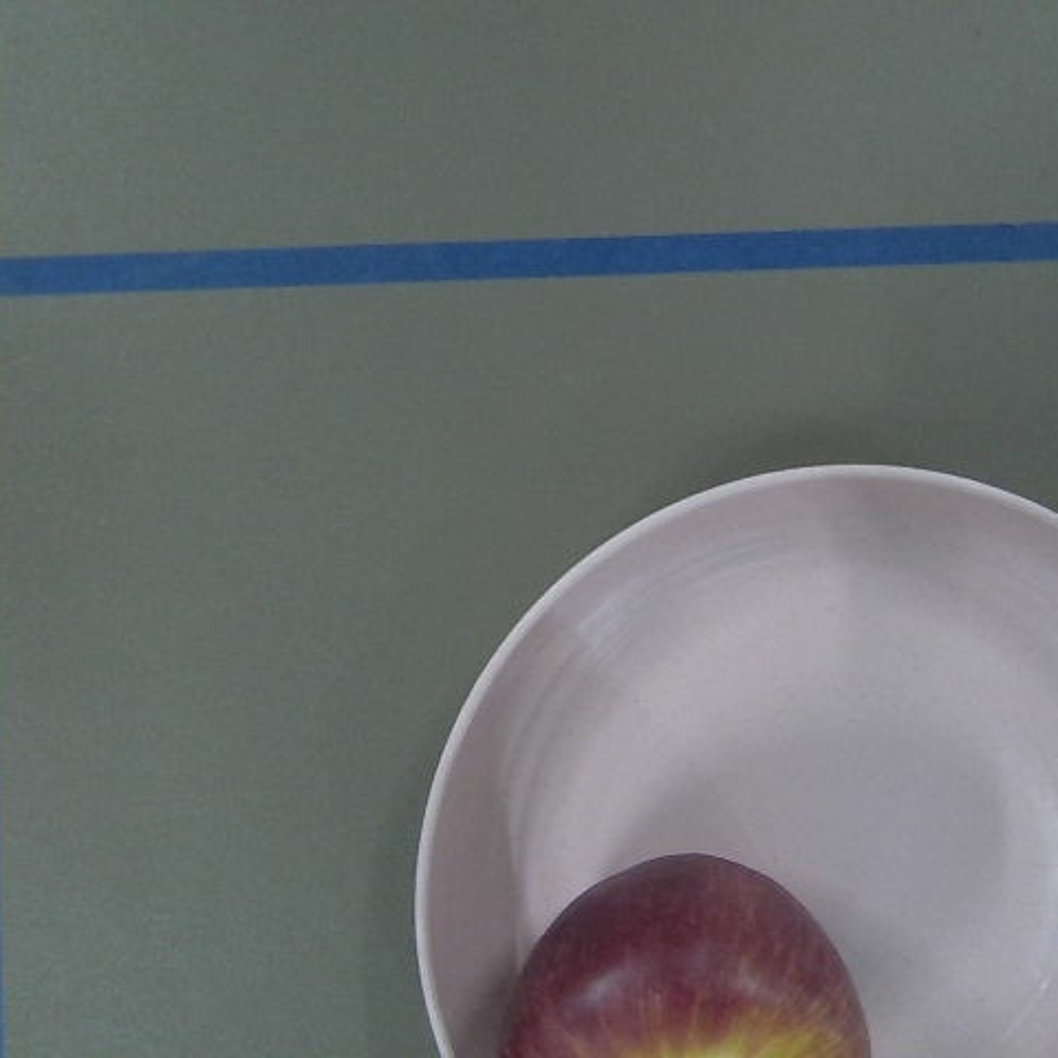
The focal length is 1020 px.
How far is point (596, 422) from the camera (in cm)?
26.1
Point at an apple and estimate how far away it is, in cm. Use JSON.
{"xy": [686, 957], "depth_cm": 19.5}
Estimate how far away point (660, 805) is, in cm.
25.4
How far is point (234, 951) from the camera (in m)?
0.26
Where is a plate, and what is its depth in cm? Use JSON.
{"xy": [887, 688], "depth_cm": 25.5}
